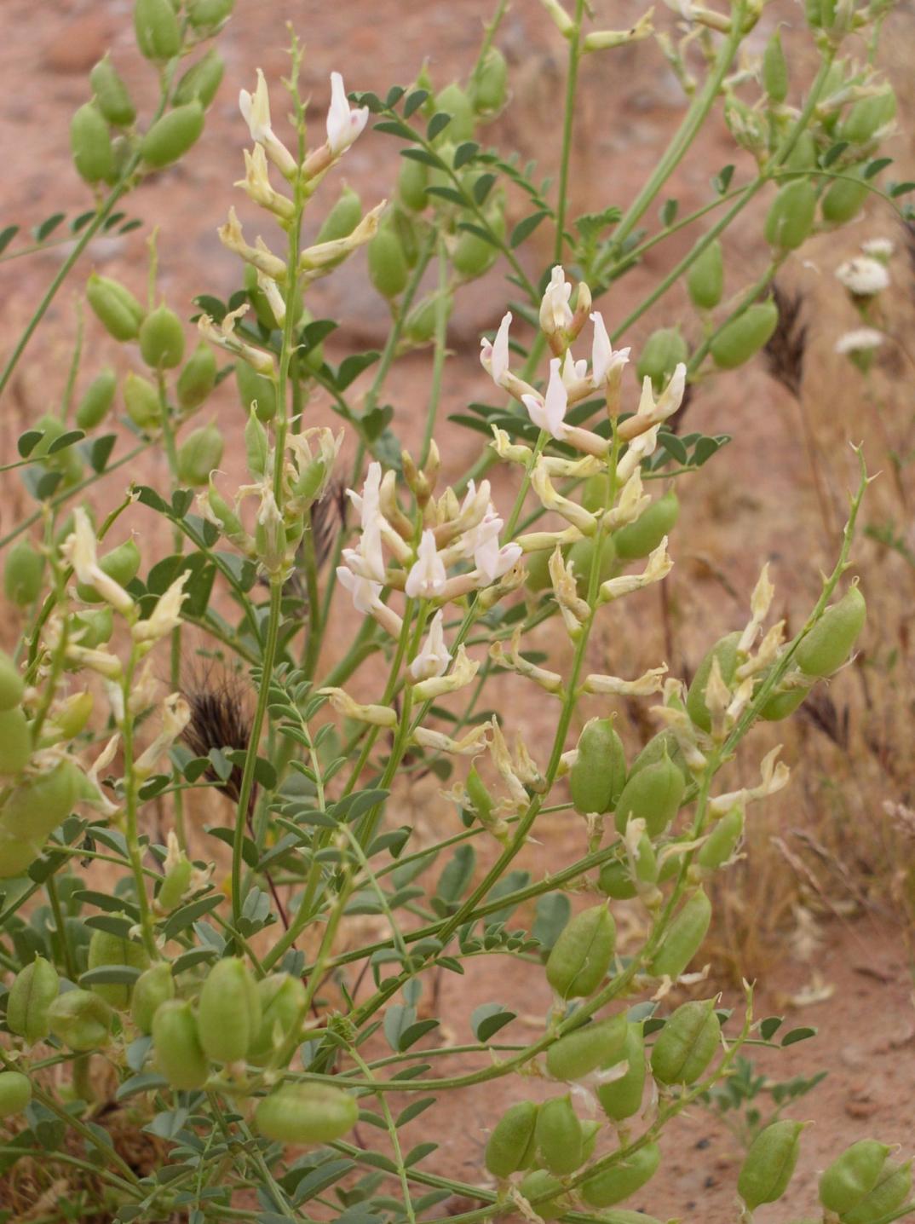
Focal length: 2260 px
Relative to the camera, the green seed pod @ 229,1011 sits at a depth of 382 millimetres.
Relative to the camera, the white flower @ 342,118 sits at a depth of 427 millimetres.
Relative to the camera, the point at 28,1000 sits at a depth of 454 millimetres.
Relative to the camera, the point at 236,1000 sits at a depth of 382 millimetres.
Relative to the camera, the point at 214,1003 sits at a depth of 382 millimetres.
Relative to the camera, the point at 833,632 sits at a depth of 427 millimetres.
